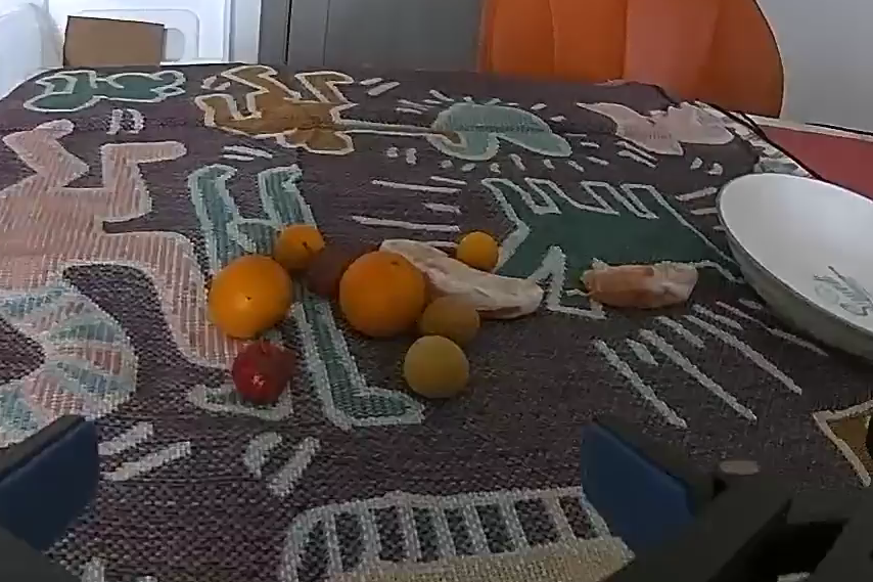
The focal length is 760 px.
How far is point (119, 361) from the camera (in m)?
0.319
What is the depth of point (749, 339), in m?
0.373
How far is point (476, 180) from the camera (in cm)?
51.1
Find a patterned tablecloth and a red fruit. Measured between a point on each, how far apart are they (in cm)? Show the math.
Patterned tablecloth: pixel (107, 213), depth ≈ 42.7 cm
Red fruit: pixel (263, 368), depth ≈ 30.7 cm
Offset across the image ≈ 12.4 cm
Depth offset = 42.7 - 30.7 = 12.0 cm
Total distance = √(offset across the image² + depth offset²) = √(12.4² + 12.0²) = 17.3 cm
